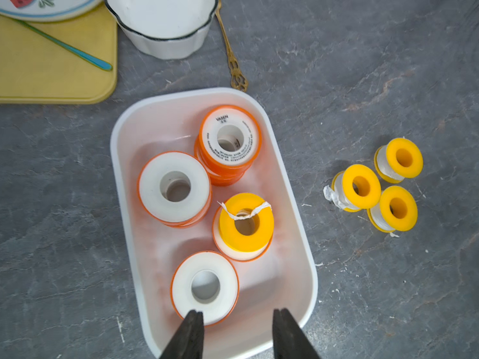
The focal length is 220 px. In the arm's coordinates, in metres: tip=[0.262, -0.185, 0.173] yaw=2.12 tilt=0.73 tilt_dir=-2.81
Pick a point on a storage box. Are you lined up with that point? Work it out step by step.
Storage box: pixel (294, 207)
Where the gripper would land if it went straight down: (212, 277)
Offset right in the image ≈ 0.080 m
Offset up in the image ≈ 0.067 m
Image right, in the arm's axes = (cos(yaw), sin(yaw)) = (cos(2.12), sin(2.12)) = (-0.522, 0.853)
Image up, in the arm's axes = (-sin(yaw), cos(yaw)) = (-0.853, -0.522)
Move = offset right * image right + offset up * image up = 0.080 * (-0.522, 0.853) + 0.067 * (-0.853, -0.522) = (-0.099, 0.033) m
Target = tip + move = (0.262, -0.185) + (-0.099, 0.033) = (0.163, -0.152) m
Length of the move = sqrt((-0.099)^2 + 0.033^2) = 0.104 m
Lined up (within 0.02 m)? 0.104 >= 0.02, so no
